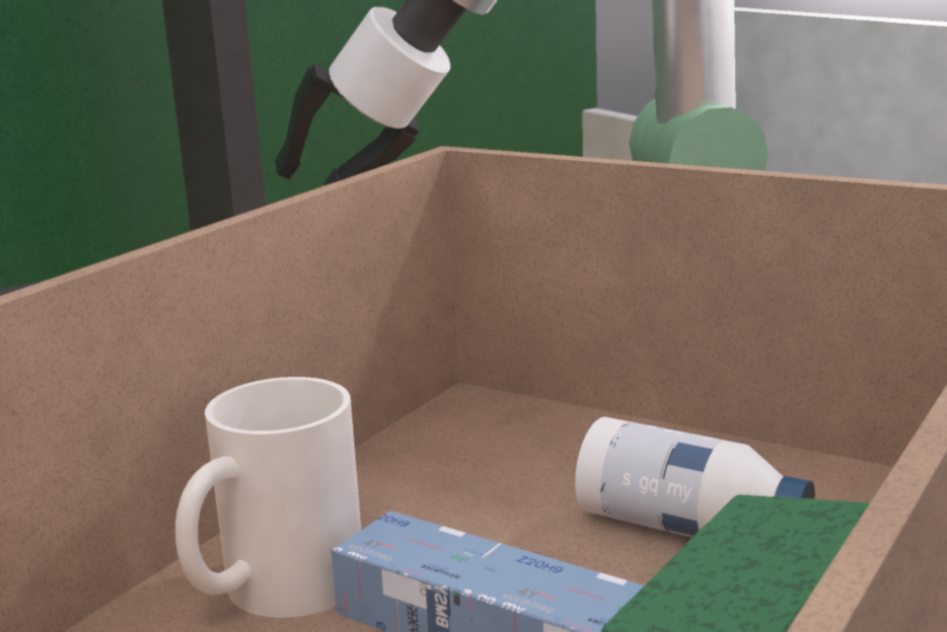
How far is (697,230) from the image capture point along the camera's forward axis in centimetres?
73.8

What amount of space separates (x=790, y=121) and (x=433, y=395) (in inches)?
26.21

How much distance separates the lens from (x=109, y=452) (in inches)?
23.64

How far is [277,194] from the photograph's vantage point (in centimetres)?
446.2

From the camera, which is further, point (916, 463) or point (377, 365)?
point (377, 365)

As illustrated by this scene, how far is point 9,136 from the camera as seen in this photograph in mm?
3603

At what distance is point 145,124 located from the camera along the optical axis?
13.012 ft

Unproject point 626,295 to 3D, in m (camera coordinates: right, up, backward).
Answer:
(0.097, 0.013, -0.778)

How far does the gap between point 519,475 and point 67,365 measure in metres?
0.277

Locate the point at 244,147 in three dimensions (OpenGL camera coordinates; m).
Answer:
(-0.634, 0.465, -3.381)

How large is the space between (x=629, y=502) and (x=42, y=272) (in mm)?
3436

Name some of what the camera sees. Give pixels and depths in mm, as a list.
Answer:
- bottle [671,476]: 627 mm

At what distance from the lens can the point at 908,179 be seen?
1.209 m

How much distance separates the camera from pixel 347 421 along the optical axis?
1.935ft

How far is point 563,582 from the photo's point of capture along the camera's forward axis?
0.545 metres

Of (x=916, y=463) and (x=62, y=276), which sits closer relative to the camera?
(x=916, y=463)

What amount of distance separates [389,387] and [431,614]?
0.856 ft

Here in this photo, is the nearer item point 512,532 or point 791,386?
point 512,532
